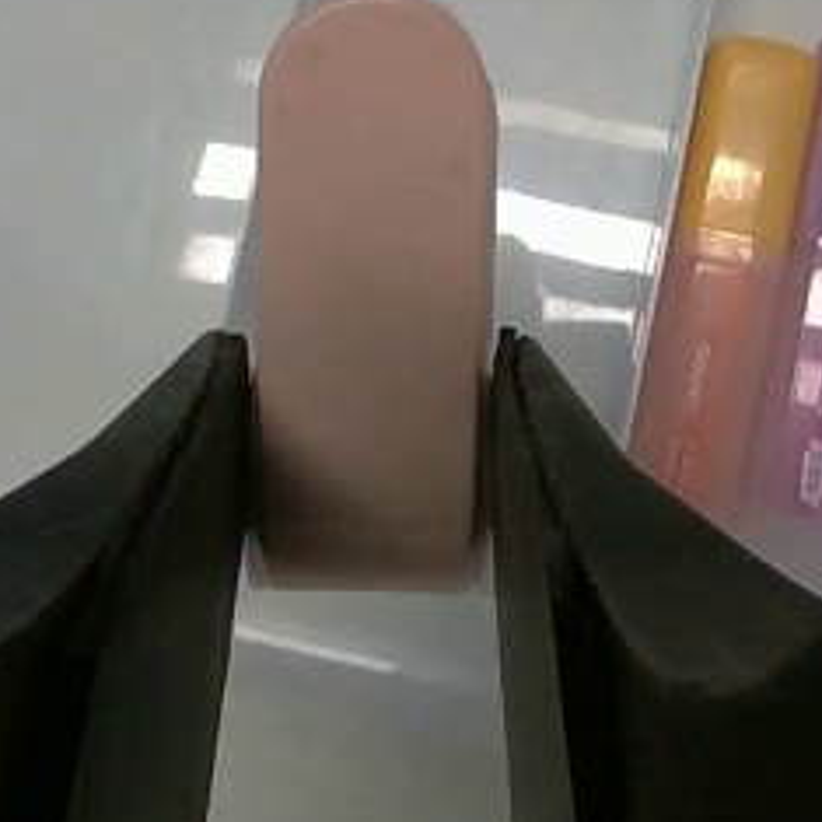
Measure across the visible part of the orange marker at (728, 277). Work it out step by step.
Actual size ≈ 2.3 cm
Opposite edges: (666, 265), (779, 287)
Size in pixels = √((779 − 666)² + (287 − 265)²) = 115 px
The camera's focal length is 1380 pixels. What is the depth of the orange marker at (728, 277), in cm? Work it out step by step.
Distance = focal length × actual size / size in pixels = 1380 × 2.3 / 115 = 27.6 cm
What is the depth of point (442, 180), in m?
0.128
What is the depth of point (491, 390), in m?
0.132
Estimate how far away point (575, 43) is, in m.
0.296
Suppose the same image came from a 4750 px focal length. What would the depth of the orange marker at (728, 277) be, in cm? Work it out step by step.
Distance = focal length × actual size / size in pixels = 4750 × 2.3 / 115 = 95.0 cm
